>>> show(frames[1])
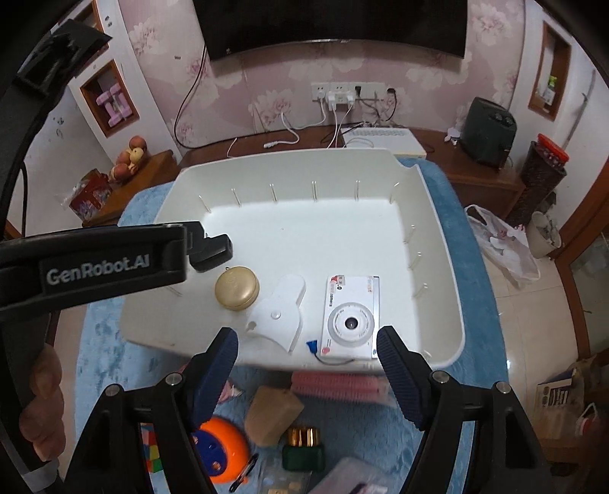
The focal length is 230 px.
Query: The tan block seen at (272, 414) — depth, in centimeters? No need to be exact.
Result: 17
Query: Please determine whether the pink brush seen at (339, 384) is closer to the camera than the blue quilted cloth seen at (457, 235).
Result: yes
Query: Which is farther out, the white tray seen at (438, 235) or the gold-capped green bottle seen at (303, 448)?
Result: white tray
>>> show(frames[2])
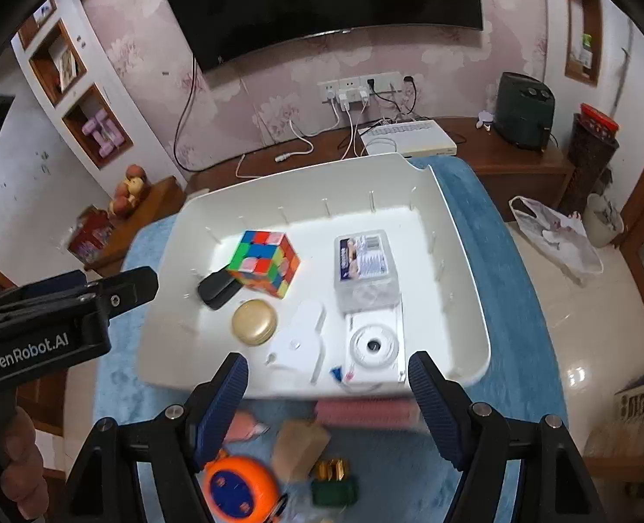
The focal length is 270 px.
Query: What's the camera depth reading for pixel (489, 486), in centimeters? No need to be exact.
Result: 4
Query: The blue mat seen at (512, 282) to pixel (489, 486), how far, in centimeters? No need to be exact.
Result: 28
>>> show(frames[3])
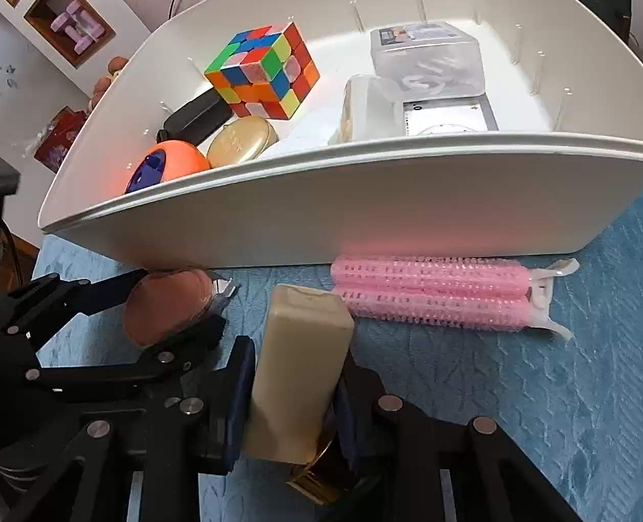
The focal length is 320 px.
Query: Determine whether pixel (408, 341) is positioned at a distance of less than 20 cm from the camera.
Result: yes
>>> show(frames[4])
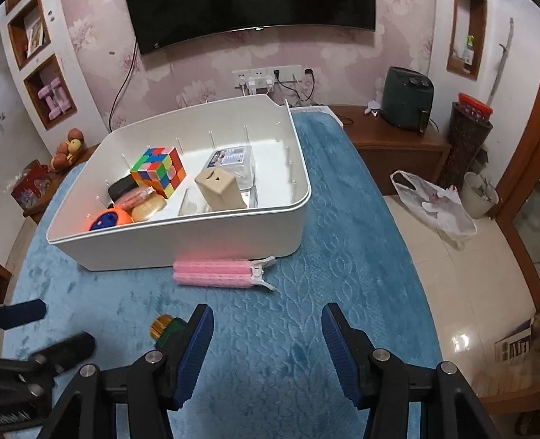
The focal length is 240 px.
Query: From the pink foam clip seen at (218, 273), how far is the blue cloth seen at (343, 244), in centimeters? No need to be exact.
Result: 14
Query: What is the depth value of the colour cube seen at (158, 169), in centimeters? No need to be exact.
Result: 30
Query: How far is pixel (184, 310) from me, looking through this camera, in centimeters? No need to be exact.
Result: 22
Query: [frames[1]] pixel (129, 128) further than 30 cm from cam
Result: yes
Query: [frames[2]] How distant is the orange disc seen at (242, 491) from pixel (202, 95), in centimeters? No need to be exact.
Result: 123
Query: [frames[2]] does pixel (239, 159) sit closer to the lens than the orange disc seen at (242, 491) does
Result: no
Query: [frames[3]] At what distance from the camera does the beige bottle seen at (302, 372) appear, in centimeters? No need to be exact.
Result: 9
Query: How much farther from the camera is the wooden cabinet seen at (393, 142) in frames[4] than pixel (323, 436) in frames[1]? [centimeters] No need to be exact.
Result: 74
